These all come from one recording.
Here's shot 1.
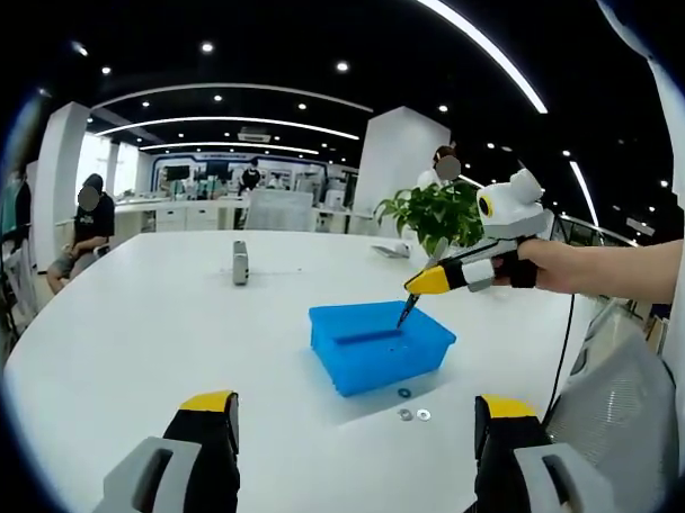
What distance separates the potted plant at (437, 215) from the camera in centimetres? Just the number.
67.0

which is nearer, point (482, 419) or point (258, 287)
point (482, 419)

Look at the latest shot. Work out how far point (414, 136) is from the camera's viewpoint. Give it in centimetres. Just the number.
274.5

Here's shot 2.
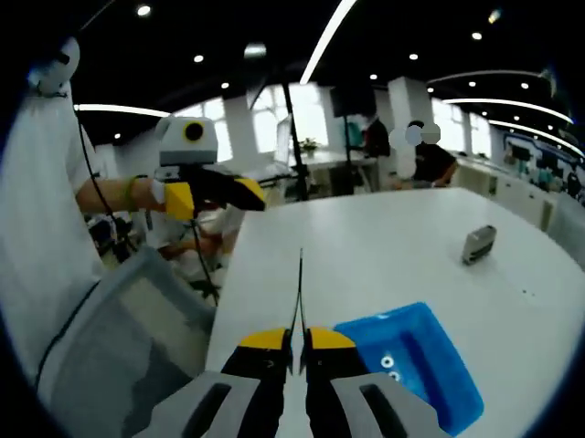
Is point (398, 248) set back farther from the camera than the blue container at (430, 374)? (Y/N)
Y

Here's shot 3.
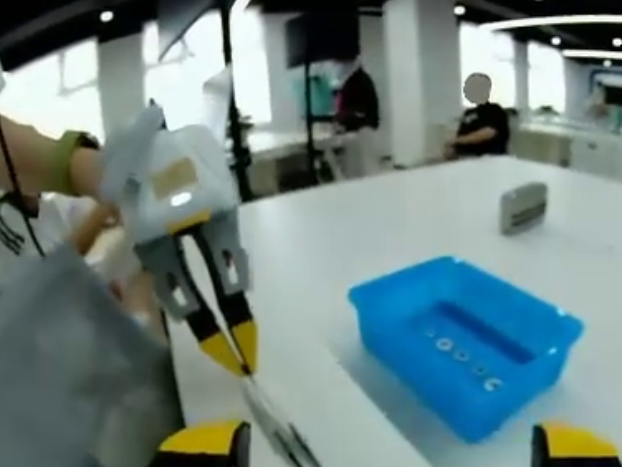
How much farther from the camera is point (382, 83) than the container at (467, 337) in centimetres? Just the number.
417.7

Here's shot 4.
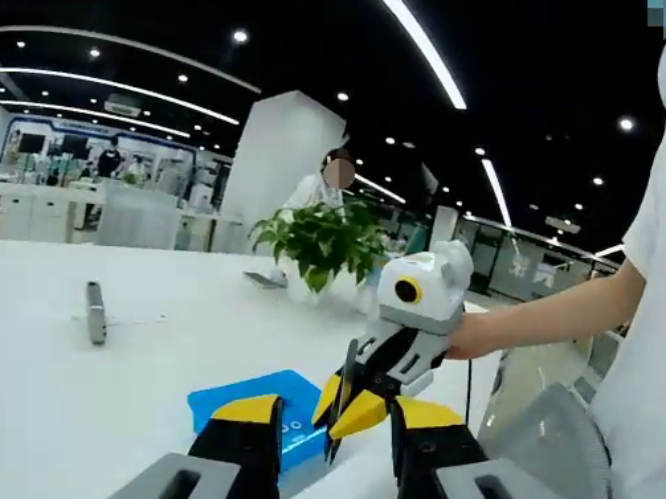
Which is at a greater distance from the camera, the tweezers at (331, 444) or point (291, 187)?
point (291, 187)

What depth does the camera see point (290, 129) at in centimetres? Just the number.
284.0

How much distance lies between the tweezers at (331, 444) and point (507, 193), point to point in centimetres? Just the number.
567.7

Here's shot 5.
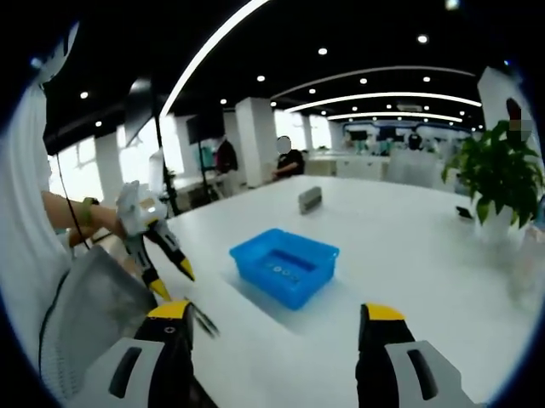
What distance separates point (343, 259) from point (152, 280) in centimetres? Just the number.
36.2

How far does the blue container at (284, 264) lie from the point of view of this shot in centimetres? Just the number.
35.3

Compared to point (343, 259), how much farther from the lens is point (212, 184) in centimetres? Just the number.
202.6

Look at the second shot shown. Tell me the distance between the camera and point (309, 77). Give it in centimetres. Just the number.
303.4

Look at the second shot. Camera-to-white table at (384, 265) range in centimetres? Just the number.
35.0

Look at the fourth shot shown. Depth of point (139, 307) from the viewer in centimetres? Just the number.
49.5

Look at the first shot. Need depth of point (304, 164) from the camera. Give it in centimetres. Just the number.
481.0

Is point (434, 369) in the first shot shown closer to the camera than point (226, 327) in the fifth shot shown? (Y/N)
N

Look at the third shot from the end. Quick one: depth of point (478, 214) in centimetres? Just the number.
60.0

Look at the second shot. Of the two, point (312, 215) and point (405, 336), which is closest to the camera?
point (405, 336)

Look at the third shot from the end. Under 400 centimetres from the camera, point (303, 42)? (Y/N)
Y

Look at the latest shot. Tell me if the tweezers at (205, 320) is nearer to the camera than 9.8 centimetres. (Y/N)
N

